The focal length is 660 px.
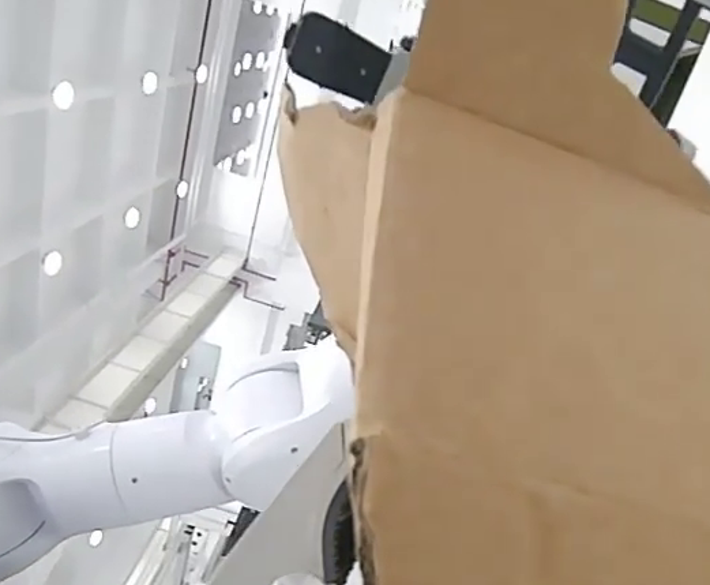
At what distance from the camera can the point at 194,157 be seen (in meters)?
6.892

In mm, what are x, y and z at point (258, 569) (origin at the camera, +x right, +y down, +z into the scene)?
(-14, 39, 88)

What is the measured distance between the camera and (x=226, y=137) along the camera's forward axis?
22.122ft

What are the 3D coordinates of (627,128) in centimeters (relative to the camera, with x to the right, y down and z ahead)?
(5.1, -3.1, 12.4)

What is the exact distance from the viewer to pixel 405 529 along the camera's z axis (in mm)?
60

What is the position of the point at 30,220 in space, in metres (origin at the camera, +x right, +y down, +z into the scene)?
(-2.500, -0.544, 5.369)

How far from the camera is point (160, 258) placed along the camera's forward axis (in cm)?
680.6

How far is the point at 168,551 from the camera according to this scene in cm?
546.4

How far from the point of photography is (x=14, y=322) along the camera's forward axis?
5422 mm

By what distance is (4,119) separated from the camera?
4963mm

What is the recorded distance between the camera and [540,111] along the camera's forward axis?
0.123 m

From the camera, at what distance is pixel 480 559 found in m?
0.059
